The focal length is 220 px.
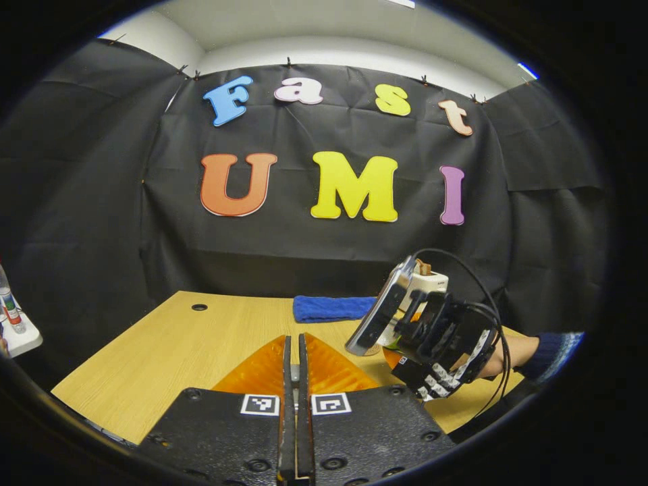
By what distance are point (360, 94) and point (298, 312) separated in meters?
1.099

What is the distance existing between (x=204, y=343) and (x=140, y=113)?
1077 mm

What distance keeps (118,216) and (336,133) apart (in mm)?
946

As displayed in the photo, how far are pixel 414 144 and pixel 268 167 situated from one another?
653 millimetres

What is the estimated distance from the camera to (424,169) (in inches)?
32.24

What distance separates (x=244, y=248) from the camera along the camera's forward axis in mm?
732

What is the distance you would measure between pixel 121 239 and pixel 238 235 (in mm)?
477

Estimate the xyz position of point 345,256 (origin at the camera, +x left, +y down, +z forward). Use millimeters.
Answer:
(-80, 56, 777)

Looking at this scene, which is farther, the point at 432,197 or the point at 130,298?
the point at 432,197

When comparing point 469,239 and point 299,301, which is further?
point 469,239

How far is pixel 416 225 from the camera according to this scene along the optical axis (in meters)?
0.805

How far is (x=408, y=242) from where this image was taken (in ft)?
2.646

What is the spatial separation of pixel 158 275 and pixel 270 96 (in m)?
1.046

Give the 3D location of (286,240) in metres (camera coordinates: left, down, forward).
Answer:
(0.132, -0.010, 0.753)

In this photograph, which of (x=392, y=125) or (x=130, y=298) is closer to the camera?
(x=130, y=298)

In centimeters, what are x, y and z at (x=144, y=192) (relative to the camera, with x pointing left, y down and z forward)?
(72.8, -25.0, 63.8)

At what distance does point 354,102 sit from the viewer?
807 millimetres

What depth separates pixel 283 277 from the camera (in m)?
0.755

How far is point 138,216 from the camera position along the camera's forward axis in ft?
2.037

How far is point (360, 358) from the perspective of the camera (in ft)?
1.361

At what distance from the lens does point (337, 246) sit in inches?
30.53
